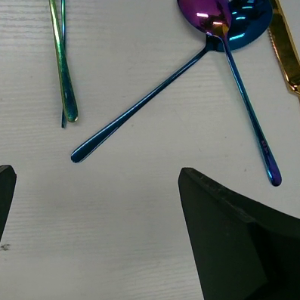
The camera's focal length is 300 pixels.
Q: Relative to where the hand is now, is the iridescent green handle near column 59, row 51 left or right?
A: left
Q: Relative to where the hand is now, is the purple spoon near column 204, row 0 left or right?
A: right
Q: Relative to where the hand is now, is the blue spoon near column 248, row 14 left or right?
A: right
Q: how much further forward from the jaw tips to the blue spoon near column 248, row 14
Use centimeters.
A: 14.6 centimeters
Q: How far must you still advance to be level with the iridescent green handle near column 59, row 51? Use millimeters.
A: 125 millimeters
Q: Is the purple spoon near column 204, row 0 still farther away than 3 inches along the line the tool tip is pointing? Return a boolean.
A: true
